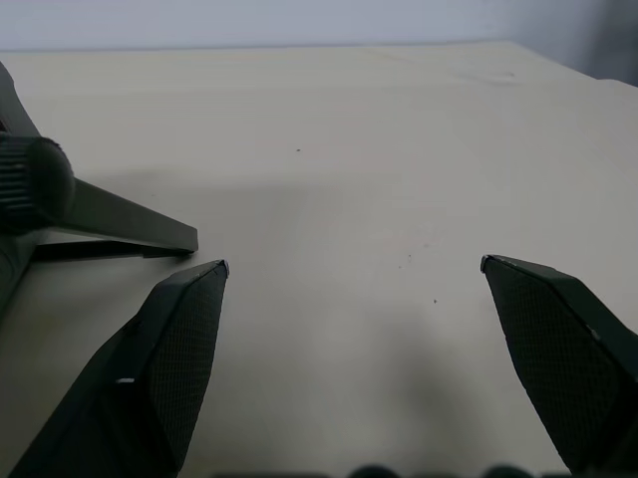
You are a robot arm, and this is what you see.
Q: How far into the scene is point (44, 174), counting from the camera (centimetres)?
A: 7.4cm
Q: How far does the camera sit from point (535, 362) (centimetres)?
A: 7.9cm
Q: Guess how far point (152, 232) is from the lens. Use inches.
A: 5.0in
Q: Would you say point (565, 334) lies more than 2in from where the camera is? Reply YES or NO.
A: YES
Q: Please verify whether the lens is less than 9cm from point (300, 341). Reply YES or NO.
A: NO
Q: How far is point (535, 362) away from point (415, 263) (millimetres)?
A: 82mm
